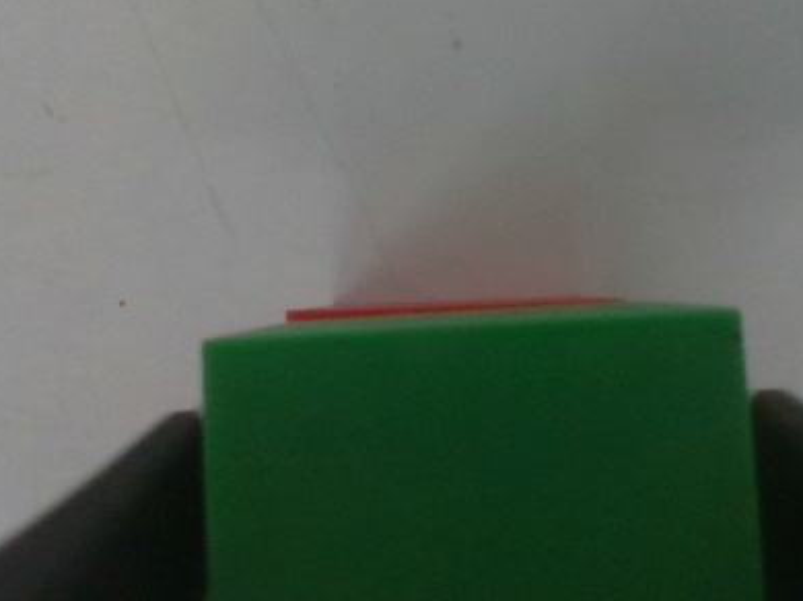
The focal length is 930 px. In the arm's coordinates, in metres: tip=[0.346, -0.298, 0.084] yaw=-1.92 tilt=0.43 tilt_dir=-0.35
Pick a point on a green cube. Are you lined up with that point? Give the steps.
Green cube: pixel (476, 455)
Spot straight below the gripper: (488, 459)
Error right in the image ≈ -0.001 m
Error up in the image ≈ 0.007 m
Image right, in the arm's axes = (cos(yaw), sin(yaw)) = (cos(-1.92), sin(-1.92)) = (-0.342, -0.940)
Image up, in the arm's axes = (-sin(yaw), cos(yaw)) = (0.940, -0.342)
Move = error right × image right + error up × image up = -0.001 × (-0.342, -0.940) + 0.007 × (0.940, -0.342) = (0.007, -0.001) m
Target = tip + move = (0.346, -0.298) + (0.007, -0.001) = (0.353, -0.299) m
Distance to move = √(0.007² + (-0.001)²) = 0.007 m
Lined up (within 0.02 m)? 0.007 < 0.02, so yes
